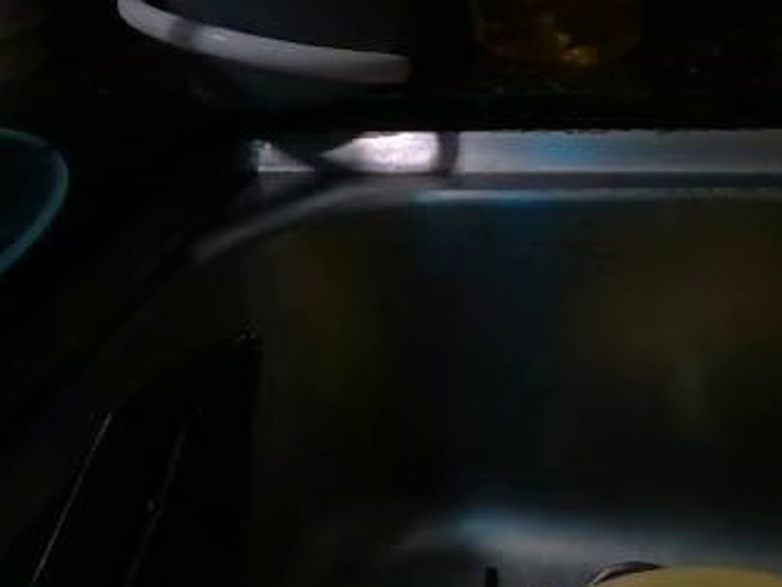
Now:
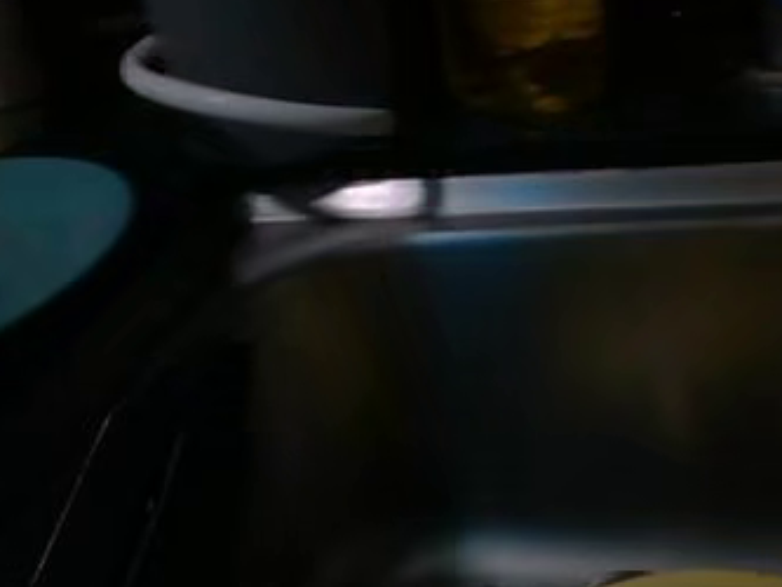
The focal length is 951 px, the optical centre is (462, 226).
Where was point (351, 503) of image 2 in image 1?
[348, 473]
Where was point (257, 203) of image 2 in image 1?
[259, 150]
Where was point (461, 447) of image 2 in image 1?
[467, 420]
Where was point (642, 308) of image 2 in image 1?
[668, 283]
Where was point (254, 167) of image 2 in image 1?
[257, 112]
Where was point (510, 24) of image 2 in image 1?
out of view
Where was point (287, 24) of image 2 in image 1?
out of view
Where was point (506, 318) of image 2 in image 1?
[520, 286]
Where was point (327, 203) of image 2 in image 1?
[334, 154]
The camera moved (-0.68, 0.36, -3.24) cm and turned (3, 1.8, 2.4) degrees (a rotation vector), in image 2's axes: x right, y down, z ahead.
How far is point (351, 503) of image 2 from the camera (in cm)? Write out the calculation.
In image 1: (348, 473)
Lens distortion: small
Without the rotation = (348, 473) rotated by (-3, -1.8, -2.4) degrees = (327, 533)
Disparity in y = 533 - 503 = 30 px
Pixels from centre = 533 - 226 = 307 px
Depth = (focal length × move down - pixels from centre × move ahead) / disparity = (951 × 0.36 - 307 × (-3.24)) / 30 = (342.36 - (-994.68)) / 30 = 1337.04 / 30 = 44.6 cm
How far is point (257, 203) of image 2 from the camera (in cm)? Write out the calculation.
In image 1: (259, 150)
Lens distortion: small
Without the rotation = (259, 150) rotated by (-3, -1.8, -2.4) degrees = (226, 209)
Disparity in x = 226 - 257 = -31 px
Pixels from centre = 226 - 462 = -236 px
Depth = (focal length × move right - pixels from centre × move ahead) / disparity = (951 × (-0.68) - (-236) × (-3.24)) / (-31) = (-646.68 - 764.64) / (-31) = -1411.32 / (-31) = 45.5 cm
